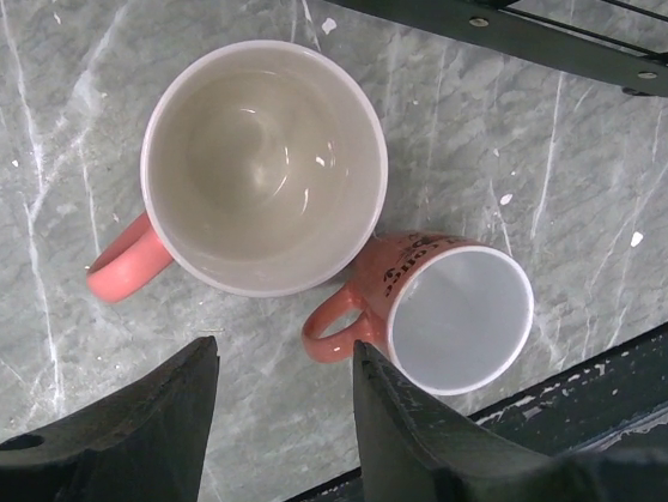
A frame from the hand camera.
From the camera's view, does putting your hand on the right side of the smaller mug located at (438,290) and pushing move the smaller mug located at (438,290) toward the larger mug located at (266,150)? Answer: yes
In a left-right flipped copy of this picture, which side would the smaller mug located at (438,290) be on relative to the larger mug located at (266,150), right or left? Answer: left
